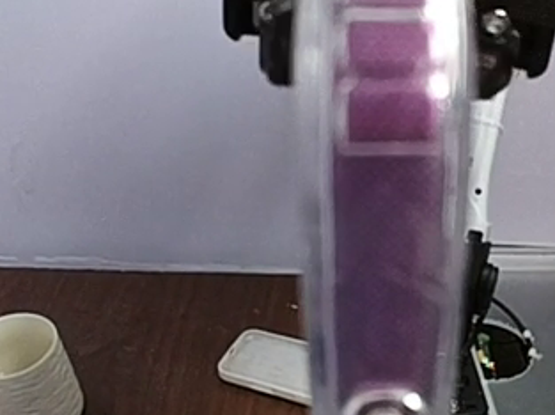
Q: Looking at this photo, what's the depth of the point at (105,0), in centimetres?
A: 65.8 cm
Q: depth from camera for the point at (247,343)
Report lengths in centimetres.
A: 61.2 cm
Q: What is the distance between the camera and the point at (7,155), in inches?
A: 29.8 in
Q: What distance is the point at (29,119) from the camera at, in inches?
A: 28.8 in
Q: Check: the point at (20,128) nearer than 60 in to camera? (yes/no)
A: Yes
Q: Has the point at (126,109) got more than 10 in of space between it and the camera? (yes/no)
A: Yes
